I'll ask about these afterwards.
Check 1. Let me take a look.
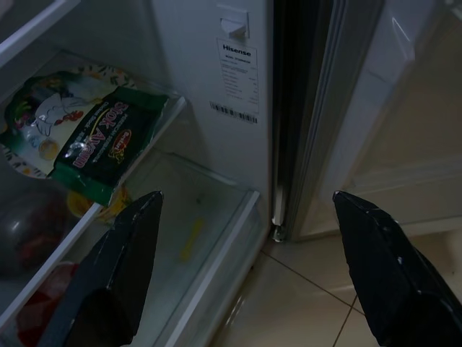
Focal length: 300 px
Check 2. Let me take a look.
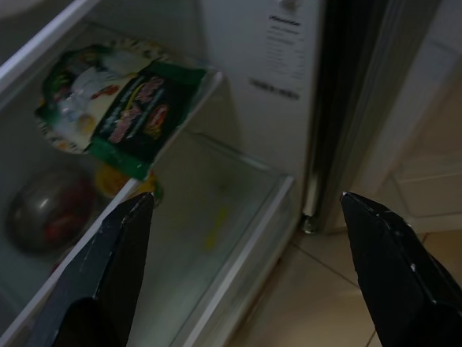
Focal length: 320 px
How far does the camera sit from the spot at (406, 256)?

Close to 73 millimeters.

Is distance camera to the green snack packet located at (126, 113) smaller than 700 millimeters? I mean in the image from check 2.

Yep

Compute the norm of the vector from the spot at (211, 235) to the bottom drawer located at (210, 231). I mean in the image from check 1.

Straight line: 11 millimeters.

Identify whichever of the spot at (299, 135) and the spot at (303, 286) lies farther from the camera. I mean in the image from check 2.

Probably the spot at (303, 286).

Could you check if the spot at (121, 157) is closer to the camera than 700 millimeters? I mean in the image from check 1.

Yep

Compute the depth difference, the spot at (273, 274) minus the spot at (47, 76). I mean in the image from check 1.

The spot at (273, 274) is 385 millimeters farther back.

